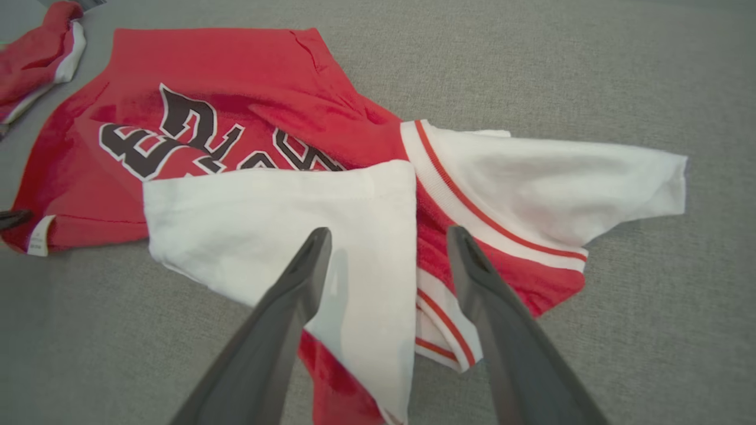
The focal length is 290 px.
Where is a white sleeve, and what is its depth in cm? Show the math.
Location: (560, 188)
Edges: (455, 182), (684, 203)
Size in the image = √((684 - 455)² + (203 - 182)²) = 230 px
Physical size ≈ 10.8 cm
Depth = focal length × physical size / size in the image = 290 × 10.8 / 230 = 13.6 cm
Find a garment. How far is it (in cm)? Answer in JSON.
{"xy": [232, 220], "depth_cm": 13.6}
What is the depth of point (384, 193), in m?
0.14
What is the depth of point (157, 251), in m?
0.14
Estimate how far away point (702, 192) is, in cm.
16.8
